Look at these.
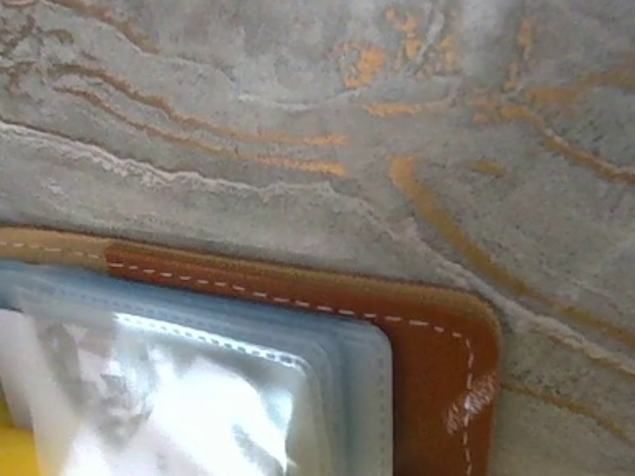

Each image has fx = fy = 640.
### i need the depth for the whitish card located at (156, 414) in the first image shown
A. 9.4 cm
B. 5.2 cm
A.

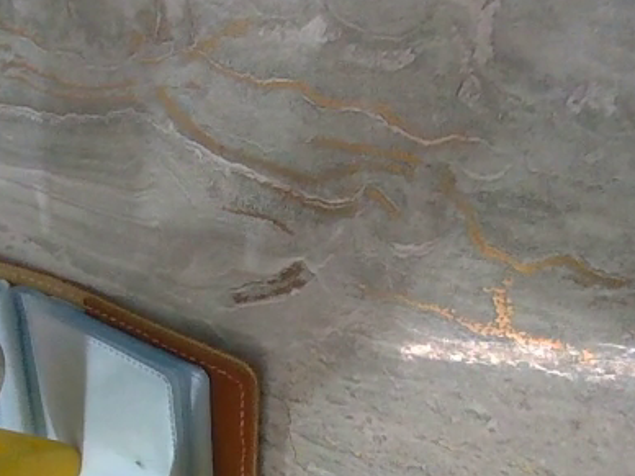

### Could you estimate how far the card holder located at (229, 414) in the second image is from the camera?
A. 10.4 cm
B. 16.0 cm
B.

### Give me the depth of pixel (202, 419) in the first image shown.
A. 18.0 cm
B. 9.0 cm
B.

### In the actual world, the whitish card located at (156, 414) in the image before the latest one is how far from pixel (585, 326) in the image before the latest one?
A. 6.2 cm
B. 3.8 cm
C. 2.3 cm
A.

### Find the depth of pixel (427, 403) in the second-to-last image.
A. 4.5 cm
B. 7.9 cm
B.

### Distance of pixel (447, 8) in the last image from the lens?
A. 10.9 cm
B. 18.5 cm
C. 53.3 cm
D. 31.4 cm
A.

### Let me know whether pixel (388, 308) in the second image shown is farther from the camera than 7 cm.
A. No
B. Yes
B.

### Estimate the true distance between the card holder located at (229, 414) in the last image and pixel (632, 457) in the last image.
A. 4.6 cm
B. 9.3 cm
B.

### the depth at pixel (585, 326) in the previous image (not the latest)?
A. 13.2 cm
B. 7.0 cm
B.

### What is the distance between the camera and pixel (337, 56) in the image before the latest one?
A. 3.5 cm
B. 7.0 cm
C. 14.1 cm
B.

